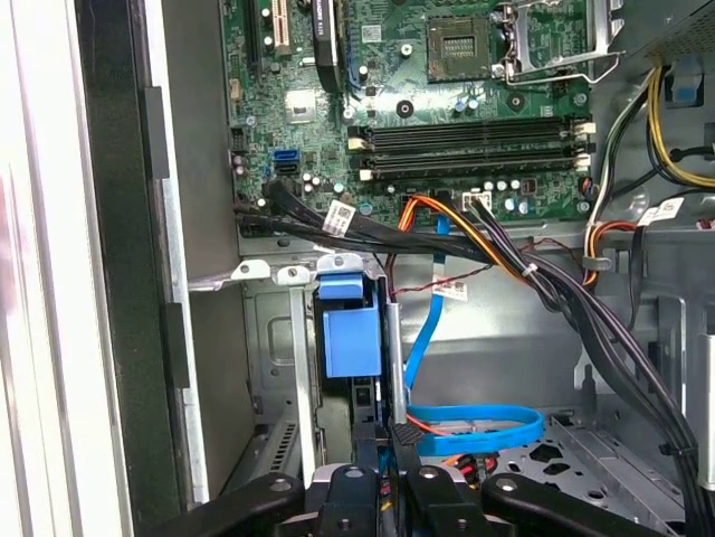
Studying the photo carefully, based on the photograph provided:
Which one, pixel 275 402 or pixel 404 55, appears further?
pixel 275 402

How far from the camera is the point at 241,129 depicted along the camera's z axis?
0.300m

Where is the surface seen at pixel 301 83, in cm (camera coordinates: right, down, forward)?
(-3.7, -13.0, 30.4)

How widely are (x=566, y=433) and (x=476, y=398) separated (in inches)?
2.62

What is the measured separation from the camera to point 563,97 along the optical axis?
0.301 m

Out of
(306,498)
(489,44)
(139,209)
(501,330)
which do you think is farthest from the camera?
(501,330)

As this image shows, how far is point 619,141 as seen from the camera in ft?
0.974

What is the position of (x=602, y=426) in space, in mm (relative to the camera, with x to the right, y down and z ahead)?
(177, 109, 313)

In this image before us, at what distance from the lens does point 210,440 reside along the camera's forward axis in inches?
8.94

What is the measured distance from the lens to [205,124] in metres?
0.255

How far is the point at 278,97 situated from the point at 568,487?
0.302m

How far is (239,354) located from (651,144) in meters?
0.305

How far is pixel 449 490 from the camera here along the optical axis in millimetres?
106

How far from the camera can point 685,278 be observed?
221mm

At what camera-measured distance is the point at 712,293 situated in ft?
0.671

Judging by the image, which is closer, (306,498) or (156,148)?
(306,498)

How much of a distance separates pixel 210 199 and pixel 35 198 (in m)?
0.177

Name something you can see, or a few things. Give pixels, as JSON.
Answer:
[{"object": "blue data cable", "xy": [478, 443]}]
